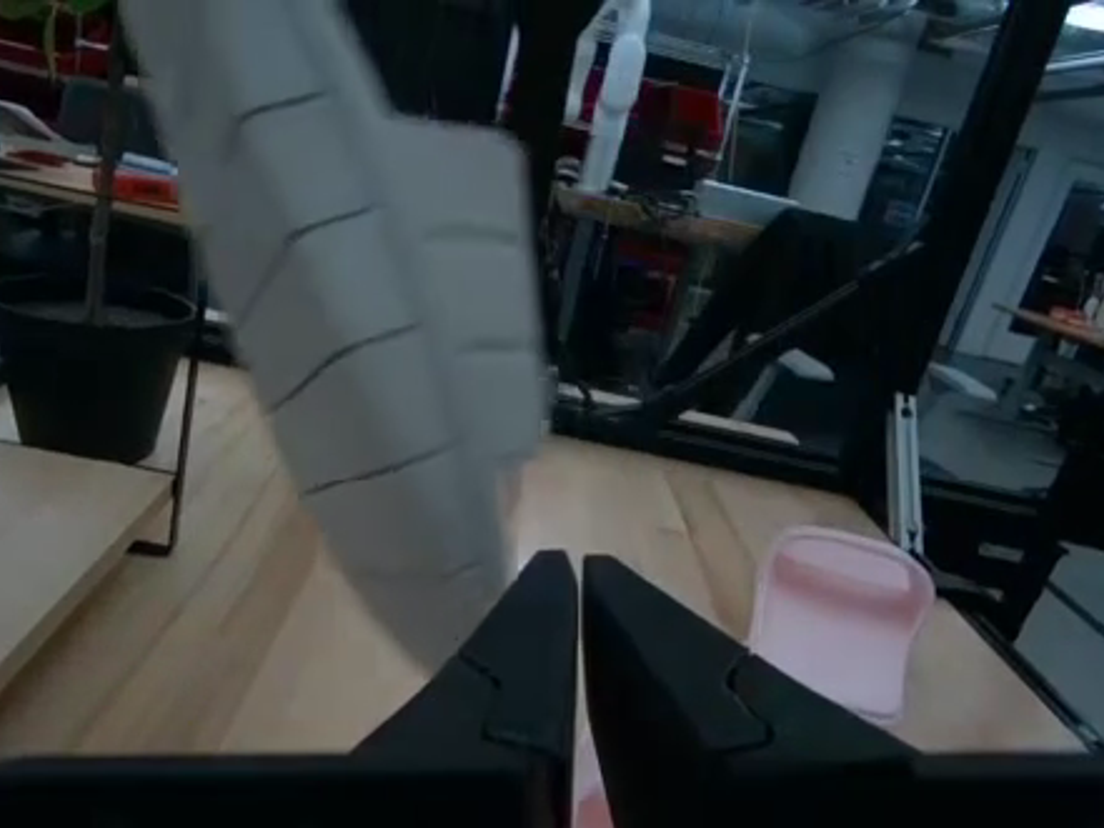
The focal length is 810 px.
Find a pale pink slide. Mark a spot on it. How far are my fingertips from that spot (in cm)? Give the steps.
Where the fingertips would meet: at (578, 599), depth ≈ 11.0 cm
Pale pink slide: at (844, 591), depth ≈ 53.1 cm
Ahead = object depth - fingertip depth = 53.1 - 11.0 = 42.1 cm
Right of the fingertips ≈ 21.4 cm
Down from the fingertips ≈ 6.9 cm
Total distance = √(ahead² + right² + down²) = √(42.1² + 21.4² + 6.9²) = 47.7 cm
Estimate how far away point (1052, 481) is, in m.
0.829
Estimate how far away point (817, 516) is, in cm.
73.8
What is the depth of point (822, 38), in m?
4.408
